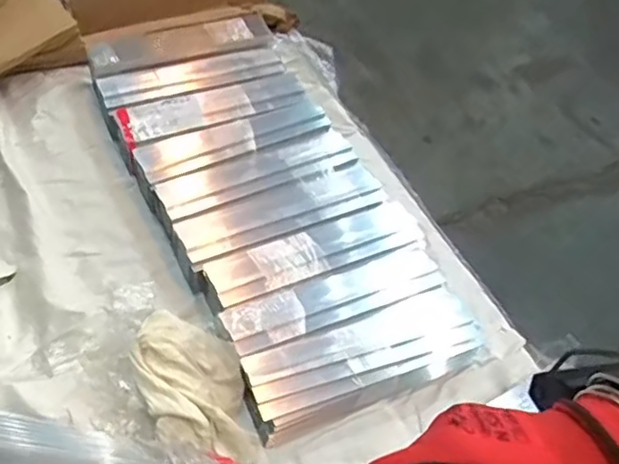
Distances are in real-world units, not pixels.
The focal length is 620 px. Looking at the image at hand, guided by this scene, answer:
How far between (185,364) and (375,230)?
1.129 ft

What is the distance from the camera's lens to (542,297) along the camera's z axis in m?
1.832

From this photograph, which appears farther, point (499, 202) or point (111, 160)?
point (499, 202)

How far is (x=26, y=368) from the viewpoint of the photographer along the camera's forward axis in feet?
2.520

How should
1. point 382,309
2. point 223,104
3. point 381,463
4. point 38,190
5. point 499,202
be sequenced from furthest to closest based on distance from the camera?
point 499,202 > point 223,104 > point 38,190 > point 382,309 > point 381,463

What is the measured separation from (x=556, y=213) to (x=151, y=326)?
1.381 m

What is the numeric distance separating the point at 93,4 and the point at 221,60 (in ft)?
1.082

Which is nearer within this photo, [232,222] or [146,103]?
[232,222]

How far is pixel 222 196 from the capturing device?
0.911 meters

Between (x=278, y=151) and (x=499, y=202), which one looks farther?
(x=499, y=202)

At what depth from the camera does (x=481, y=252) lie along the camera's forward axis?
189.9 centimetres

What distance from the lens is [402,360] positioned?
2.696 feet

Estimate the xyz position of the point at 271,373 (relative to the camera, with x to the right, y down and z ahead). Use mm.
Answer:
(-47, 177, 754)

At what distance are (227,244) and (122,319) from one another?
0.179 m

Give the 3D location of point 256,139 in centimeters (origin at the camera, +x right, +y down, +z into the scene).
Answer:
(-8.6, -14.7, 99.6)

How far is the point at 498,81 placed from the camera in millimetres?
1999

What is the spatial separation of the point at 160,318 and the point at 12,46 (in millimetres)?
564

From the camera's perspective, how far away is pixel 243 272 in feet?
2.790

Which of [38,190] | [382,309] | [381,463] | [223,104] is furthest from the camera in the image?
[223,104]

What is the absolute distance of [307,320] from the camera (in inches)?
31.91

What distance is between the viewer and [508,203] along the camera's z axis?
6.201 feet

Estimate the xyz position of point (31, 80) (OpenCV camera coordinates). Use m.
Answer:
(-0.489, -0.266, 1.067)

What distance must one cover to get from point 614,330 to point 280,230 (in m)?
1.323
